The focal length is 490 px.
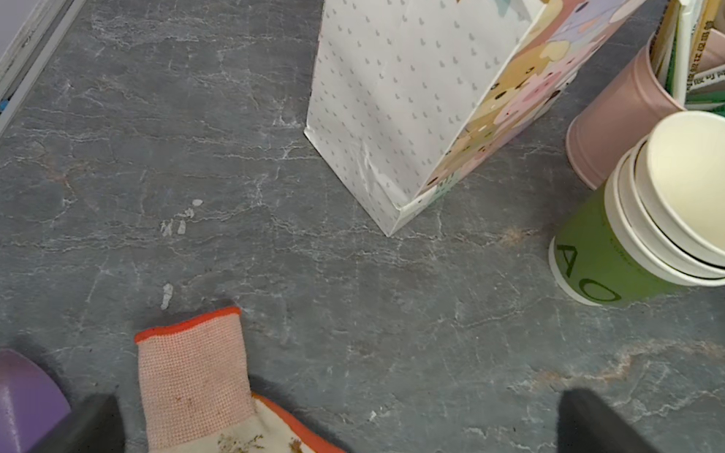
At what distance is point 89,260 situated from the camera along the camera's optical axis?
0.351 m

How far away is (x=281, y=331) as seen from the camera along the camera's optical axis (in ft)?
1.183

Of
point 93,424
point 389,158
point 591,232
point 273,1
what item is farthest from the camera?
point 273,1

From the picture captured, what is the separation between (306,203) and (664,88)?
0.903 feet

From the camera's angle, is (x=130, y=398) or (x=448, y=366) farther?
(x=448, y=366)

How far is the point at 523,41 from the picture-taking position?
19.2cm

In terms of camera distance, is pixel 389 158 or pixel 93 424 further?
pixel 389 158

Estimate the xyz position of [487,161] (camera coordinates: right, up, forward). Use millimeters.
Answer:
(109, 57, 441)

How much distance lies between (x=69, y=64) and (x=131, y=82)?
0.188ft

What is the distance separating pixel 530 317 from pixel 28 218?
383mm

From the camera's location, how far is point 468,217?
1.372 ft

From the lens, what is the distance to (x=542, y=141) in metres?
0.459

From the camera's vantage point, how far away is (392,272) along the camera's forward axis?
15.36 inches

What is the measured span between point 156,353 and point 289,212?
0.133 m

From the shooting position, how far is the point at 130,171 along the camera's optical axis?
1.239 ft

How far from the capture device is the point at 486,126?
0.895ft

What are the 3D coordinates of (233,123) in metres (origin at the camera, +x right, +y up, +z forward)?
(-0.111, 0.084, 0.409)

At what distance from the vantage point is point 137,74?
40.7 centimetres

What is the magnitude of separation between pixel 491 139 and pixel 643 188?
9.0 cm

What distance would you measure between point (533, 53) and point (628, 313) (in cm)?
27.6

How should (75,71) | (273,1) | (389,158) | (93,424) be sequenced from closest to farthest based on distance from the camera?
(93,424) < (389,158) < (75,71) < (273,1)

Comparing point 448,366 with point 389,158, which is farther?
point 448,366

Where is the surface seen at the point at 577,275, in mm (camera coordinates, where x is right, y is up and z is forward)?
(156, -30, 384)
